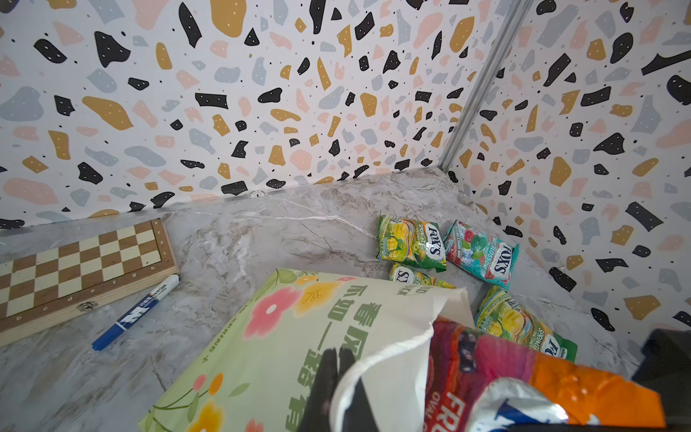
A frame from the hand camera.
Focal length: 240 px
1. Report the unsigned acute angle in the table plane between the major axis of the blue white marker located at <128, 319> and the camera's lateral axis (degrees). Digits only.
62
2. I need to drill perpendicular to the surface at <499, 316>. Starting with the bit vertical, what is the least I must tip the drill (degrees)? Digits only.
9
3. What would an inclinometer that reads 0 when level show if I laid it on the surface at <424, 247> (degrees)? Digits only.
18
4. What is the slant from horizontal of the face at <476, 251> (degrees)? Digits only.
13
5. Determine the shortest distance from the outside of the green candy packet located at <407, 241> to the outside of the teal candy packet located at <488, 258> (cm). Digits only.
1.5
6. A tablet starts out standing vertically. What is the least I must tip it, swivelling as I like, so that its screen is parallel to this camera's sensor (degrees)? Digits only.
43
